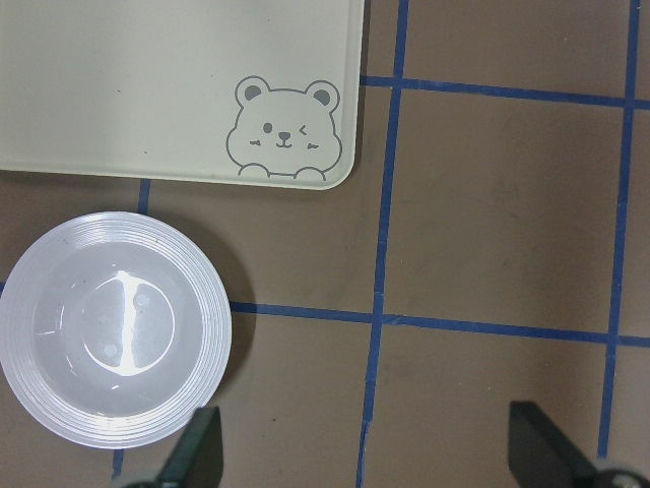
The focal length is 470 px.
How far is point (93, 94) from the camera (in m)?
0.477
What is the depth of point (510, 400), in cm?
47.6
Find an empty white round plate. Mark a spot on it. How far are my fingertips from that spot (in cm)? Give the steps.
Where the fingertips would meet: pixel (362, 417), depth ≈ 16.0 cm
Empty white round plate: pixel (112, 356), depth ≈ 46.8 cm
Forward = object depth − fingertip depth = 46.8 − 16.0 = 30.8 cm
Right of the fingertips ≈ -23.0 cm
Down from the fingertips ≈ 5.5 cm
Total distance = √(forward² + right² + down²) = √(30.8² + (-23.0)² + 5.5²) = 38.8 cm
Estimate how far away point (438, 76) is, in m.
0.480
